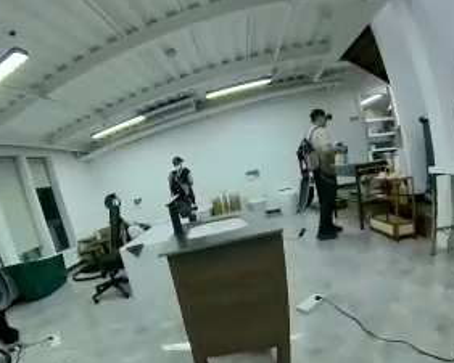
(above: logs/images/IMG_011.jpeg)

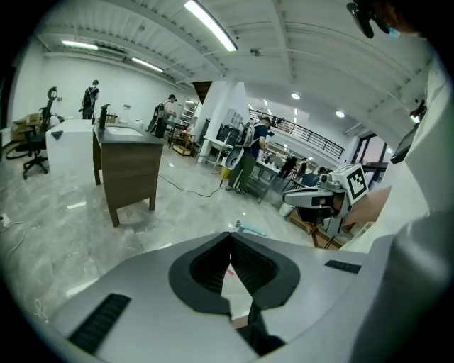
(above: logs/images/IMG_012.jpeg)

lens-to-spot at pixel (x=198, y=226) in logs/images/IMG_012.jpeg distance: 110 centimeters
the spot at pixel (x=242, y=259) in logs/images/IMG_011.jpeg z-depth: 93 centimeters
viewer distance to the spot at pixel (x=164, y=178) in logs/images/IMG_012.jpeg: 164 centimeters
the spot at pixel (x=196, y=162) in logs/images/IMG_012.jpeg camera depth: 290 centimeters
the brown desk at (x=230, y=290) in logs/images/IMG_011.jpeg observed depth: 93 centimeters
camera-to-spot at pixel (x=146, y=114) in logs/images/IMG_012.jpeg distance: 349 centimeters
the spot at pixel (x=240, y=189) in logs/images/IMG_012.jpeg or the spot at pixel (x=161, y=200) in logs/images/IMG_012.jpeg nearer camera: The spot at pixel (x=161, y=200) in logs/images/IMG_012.jpeg
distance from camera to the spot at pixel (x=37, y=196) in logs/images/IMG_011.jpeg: 390 centimeters
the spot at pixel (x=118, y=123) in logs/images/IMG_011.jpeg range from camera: 477 centimeters
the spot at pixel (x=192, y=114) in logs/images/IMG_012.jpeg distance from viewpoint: 453 centimeters
